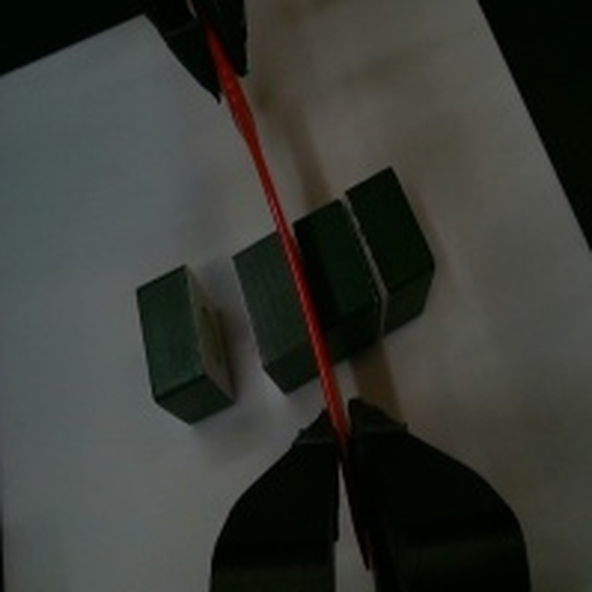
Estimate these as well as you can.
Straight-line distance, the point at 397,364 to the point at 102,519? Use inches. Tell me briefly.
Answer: 4.6 inches
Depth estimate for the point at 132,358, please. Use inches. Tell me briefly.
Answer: It's roughly 7.5 inches from the lens.
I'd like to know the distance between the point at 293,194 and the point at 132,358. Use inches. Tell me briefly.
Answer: They're about 3.3 inches apart.
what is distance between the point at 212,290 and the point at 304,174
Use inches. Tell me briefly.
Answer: That's roughly 2.2 inches.
